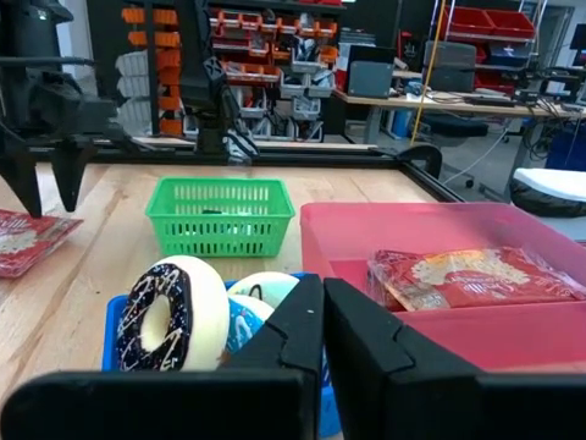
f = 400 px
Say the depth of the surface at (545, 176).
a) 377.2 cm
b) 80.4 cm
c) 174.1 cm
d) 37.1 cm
c) 174.1 cm
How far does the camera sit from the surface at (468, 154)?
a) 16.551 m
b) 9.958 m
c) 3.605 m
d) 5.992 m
c) 3.605 m
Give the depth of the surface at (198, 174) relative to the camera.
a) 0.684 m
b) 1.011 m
a) 0.684 m
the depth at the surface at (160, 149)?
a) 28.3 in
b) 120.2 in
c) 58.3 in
a) 28.3 in
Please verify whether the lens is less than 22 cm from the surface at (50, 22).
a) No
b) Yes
a) No
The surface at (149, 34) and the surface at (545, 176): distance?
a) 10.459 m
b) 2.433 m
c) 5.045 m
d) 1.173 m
b) 2.433 m
